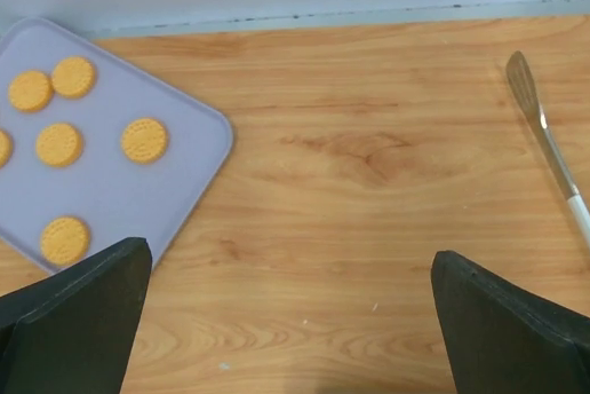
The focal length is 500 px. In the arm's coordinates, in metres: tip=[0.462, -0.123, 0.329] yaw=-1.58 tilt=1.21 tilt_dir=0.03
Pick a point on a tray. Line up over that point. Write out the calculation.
Tray: pixel (105, 201)
Going straight down, the gripper lands at: (327, 327)
Offset right in the image ≈ -0.223 m
Offset up in the image ≈ 0.121 m
Image right, in the arm's axes = (cos(yaw), sin(yaw)) = (cos(-1.58), sin(-1.58)) = (-0.009, -1.000)
Image up, in the arm's axes = (-sin(yaw), cos(yaw)) = (1.000, -0.009)
Move = offset right × image right + offset up × image up = -0.223 × (-0.009, -1.000) + 0.121 × (1.000, -0.009) = (0.123, 0.222) m
Target = tip + move = (0.462, -0.123) + (0.123, 0.222) = (0.585, 0.099) m
Length of the move = √(0.123² + 0.222²) = 0.254 m
Lined up before the move (within 0.02 m)? 0.254 ≥ 0.02, so no
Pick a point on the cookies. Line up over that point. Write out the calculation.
Cookies: pixel (58, 144)
Going straight down, the gripper lands at: (327, 327)
Offset right in the image ≈ -0.281 m
Offset up in the image ≈ 0.182 m
Image right, in the arm's axes = (cos(yaw), sin(yaw)) = (cos(-1.58), sin(-1.58)) = (-0.009, -1.000)
Image up, in the arm's axes = (-sin(yaw), cos(yaw)) = (1.000, -0.009)
Move = offset right × image right + offset up × image up = -0.281 × (-0.009, -1.000) + 0.182 × (1.000, -0.009) = (0.185, 0.279) m
Target = tip + move = (0.462, -0.123) + (0.185, 0.279) = (0.647, 0.156) m
Length of the move = √(0.185² + 0.279²) = 0.335 m
Lined up before the move (within 0.02 m)? 0.335 ≥ 0.02, so no
